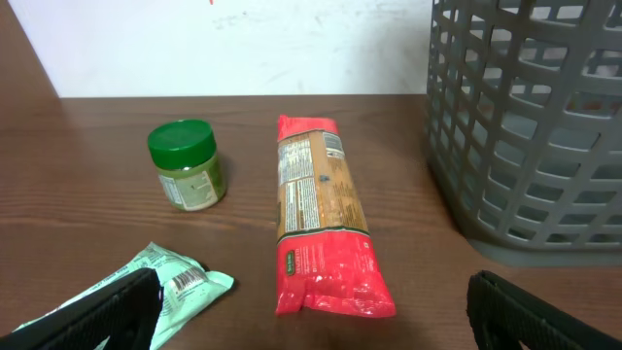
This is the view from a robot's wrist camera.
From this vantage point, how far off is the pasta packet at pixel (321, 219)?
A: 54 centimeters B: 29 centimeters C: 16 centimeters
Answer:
B
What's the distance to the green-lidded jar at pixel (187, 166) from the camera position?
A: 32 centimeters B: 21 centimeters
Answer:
A
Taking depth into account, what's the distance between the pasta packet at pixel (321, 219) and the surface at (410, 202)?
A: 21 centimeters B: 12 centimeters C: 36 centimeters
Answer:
B
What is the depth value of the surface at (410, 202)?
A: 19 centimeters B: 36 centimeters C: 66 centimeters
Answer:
B
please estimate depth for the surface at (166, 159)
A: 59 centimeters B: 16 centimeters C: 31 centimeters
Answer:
C
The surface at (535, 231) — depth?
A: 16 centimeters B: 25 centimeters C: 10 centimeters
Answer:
B
